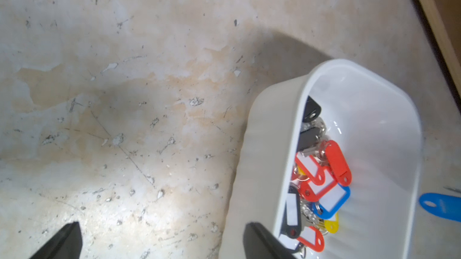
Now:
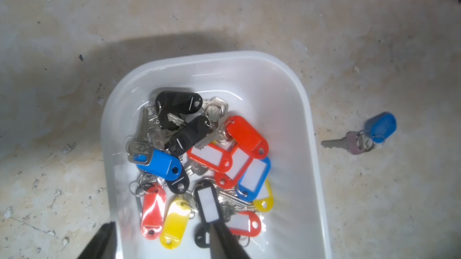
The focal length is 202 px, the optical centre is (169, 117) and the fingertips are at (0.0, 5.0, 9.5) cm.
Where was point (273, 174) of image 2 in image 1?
[348, 203]
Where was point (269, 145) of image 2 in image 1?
[352, 176]
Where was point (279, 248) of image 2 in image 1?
out of view
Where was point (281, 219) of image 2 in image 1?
[344, 245]
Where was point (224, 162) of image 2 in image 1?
[318, 176]
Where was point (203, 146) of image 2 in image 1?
[307, 155]
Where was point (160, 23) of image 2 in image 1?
[302, 30]
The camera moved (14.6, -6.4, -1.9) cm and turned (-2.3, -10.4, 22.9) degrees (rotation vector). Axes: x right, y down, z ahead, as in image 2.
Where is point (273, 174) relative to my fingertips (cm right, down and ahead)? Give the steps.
In image 1: (348, 203)
Lens distortion: small
Without the rotation = (348, 203) rotated by (2.3, 10.4, -22.9) degrees = (448, 112)
Disparity in x = 448 - 273 = 175 px
Pixels from centre = 448 - 169 = 279 px
Depth = (focal length * move right - pixels from centre * move ahead) / disparity = (202 * 14.6 - 279 * (-1.9)) / 175 = (2949.2 - (-530.1)) / 175 = 3479.3 / 175 = 19.9 cm
Right of the camera: about 10.2 cm
Down from the camera: about 5.2 cm
From the fingertips = (right, down, depth) - fingertips = (10.2, 5.2, 19.9) - (0.0, 5.0, 9.5) = (10.2, 0.2, 10.4) cm
Between the fingers? no
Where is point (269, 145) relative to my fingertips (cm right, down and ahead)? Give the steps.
In image 1: (352, 176)
Lens distortion: small
Without the rotation = (352, 176) rotated by (2.3, 10.4, -22.9) degrees = (441, 79)
Disparity in x = 441 - 269 = 172 px
Pixels from centre = 441 - 169 = 272 px
Depth = (focal length * move right - pixels from centre * move ahead) / disparity = (202 * 14.6 - 272 * (-1.9)) / 172 = (2949.2 - (-516.8)) / 172 = 3466 / 172 = 20.2 cm
Right of the camera: about 10.0 cm
Down from the camera: about 2.6 cm
From the fingertips = (right, down, depth) - fingertips = (10.0, 2.6, 20.2) - (0.0, 5.0, 9.5) = (10.0, -2.4, 10.7) cm
Between the fingers? no
